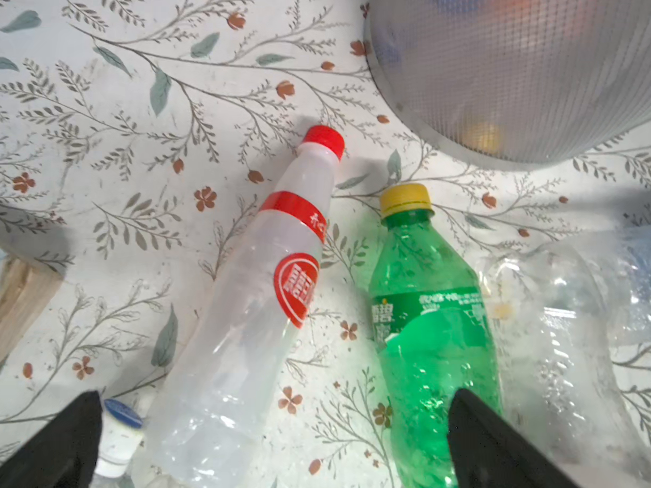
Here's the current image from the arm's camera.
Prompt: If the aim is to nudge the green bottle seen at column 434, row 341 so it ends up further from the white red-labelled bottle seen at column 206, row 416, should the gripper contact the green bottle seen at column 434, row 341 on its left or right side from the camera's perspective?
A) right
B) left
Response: B

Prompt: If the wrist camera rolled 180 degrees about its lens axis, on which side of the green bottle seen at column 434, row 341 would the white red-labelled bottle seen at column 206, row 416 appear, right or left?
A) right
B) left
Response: A

